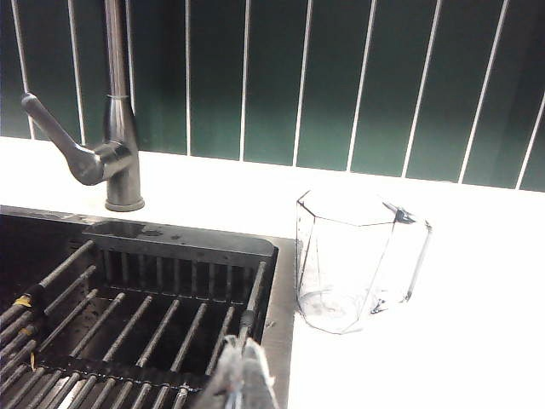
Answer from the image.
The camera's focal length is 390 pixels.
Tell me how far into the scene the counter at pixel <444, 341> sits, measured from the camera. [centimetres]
Around 31.7 centimeters.
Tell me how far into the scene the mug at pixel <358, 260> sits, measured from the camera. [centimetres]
About 29.1 centimeters.
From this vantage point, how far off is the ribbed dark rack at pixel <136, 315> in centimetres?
41.3 centimeters.
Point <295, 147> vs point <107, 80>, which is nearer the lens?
Point <107, 80> sits closer.
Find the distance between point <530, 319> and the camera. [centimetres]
Depth: 35.3 centimeters.
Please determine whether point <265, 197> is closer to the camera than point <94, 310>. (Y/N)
N
